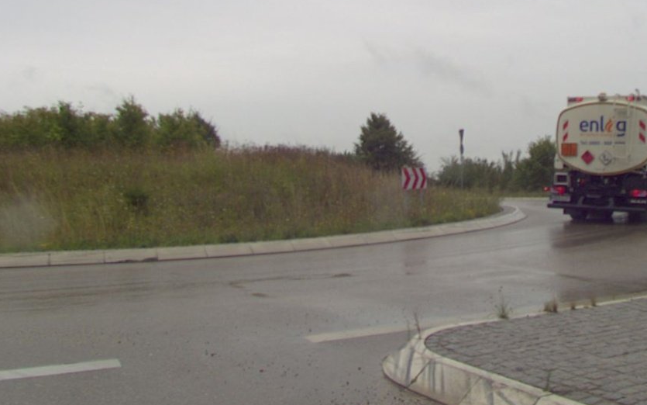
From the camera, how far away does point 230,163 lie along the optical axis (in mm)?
19927

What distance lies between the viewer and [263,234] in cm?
1470

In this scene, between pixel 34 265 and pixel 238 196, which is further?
pixel 238 196

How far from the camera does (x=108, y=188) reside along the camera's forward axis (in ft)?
56.6

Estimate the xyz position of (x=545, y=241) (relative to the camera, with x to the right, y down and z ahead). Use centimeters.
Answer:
(532, 90, 1828)

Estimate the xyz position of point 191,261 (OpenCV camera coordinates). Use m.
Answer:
(-2.08, 0.90, 12.56)

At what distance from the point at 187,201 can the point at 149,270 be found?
502 cm

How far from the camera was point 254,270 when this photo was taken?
11136 mm

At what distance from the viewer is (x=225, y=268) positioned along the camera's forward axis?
42.0 feet

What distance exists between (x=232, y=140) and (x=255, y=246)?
26.6 feet

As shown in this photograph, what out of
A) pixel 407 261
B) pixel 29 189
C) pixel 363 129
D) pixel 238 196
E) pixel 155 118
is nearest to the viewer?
pixel 407 261

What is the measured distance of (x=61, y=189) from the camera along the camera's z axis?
16996mm

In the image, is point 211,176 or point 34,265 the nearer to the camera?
point 34,265

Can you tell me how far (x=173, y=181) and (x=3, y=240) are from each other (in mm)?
4858

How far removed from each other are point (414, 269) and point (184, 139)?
13.7 m

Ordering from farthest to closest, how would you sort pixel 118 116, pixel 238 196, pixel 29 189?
pixel 118 116 → pixel 238 196 → pixel 29 189

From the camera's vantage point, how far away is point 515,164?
50759mm

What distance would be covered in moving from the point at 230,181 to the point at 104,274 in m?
6.70

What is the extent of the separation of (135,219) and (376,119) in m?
36.0

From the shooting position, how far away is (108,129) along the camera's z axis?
22100 millimetres

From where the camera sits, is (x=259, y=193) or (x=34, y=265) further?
(x=259, y=193)

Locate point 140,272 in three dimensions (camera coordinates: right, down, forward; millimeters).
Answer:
(-2532, 940, 11096)

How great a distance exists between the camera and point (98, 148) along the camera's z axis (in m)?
21.9
